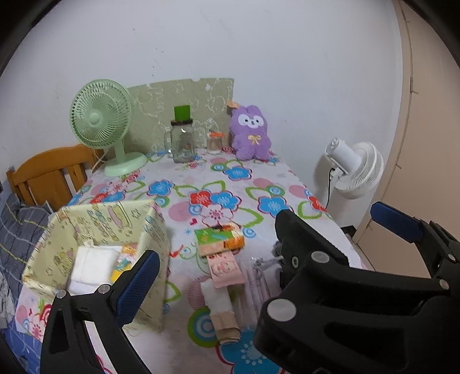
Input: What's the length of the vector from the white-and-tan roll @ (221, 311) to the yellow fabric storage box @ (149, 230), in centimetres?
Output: Looks like 12.9 centimetres.
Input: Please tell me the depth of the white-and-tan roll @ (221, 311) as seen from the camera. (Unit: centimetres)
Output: Close to 18.4 centimetres.
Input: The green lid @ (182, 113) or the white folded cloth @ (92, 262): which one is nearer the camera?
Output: Closer: the white folded cloth
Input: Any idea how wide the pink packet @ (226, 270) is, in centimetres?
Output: roughly 4.1 centimetres
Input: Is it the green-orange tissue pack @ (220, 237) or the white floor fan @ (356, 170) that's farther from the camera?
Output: That's the white floor fan.
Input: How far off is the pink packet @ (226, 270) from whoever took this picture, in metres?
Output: Maybe 0.228 metres.
